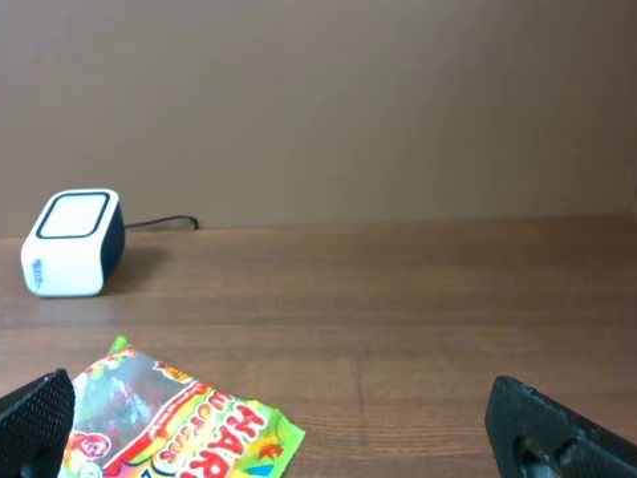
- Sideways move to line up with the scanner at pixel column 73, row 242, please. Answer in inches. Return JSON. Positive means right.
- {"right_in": -9.0}
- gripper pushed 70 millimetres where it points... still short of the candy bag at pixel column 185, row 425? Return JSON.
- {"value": true}
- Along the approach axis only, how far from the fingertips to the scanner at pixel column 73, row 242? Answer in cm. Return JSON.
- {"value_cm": 35.3}
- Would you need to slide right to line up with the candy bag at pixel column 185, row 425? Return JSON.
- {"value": false}
